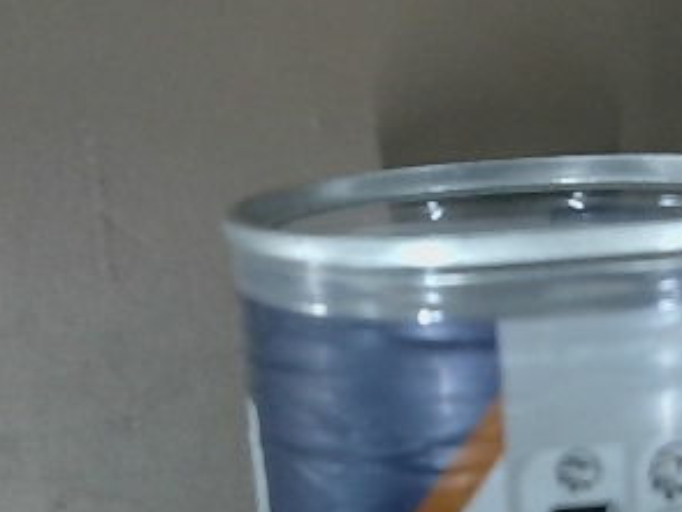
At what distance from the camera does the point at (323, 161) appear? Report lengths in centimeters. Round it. 17 centimeters.
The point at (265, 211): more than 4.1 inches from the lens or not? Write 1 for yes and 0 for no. 1
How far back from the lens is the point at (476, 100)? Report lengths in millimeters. 168 millimeters.
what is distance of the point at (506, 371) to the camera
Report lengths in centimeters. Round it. 10 centimeters.
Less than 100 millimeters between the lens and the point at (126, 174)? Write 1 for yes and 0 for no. 0
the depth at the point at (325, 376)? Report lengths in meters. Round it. 0.11 meters.
